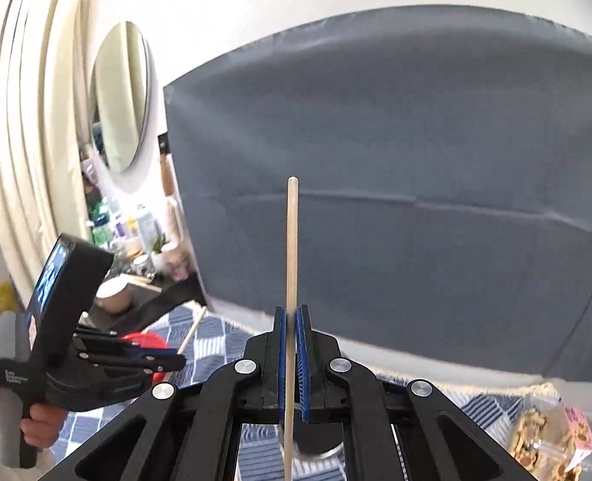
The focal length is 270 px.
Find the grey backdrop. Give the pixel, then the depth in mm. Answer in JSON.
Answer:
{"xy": [414, 156], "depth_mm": 335}

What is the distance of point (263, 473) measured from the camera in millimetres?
274

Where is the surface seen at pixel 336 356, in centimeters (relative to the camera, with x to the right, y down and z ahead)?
(1.5, 4.1, 8.8)

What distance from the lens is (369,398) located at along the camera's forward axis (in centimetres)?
6.2

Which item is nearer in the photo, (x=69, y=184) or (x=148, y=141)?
(x=148, y=141)

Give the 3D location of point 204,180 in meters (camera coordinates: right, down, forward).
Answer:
(-0.213, -0.142, 0.588)

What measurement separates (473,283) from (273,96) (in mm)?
454

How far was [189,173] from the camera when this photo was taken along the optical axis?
0.610 meters

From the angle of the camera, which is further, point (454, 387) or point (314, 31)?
point (454, 387)

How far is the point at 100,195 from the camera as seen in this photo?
98.6 centimetres

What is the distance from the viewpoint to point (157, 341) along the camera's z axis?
49.2cm

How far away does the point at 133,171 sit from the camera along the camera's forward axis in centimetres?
77.0

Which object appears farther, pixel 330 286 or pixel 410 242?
pixel 330 286

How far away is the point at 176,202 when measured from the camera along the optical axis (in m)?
0.675

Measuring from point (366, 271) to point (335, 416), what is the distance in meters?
0.397

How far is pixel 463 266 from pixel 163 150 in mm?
742

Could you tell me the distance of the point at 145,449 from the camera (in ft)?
0.131

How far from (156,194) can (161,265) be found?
0.220 meters
